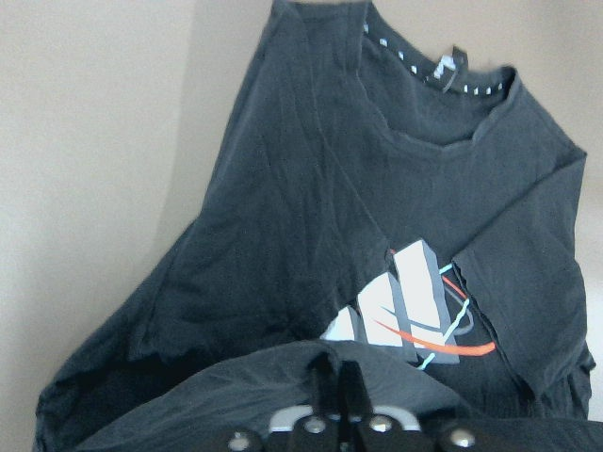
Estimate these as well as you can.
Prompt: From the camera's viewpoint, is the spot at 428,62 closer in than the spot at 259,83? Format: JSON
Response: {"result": false}

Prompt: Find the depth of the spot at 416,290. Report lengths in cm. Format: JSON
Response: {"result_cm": 36.0}

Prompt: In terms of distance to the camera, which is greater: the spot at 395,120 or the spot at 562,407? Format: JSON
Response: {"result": "spot at 562,407"}

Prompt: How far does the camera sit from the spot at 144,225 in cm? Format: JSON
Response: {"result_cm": 29.1}

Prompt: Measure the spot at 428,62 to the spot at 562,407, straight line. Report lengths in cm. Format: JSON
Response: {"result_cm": 35.6}

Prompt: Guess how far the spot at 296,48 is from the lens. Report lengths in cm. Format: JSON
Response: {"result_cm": 32.8}

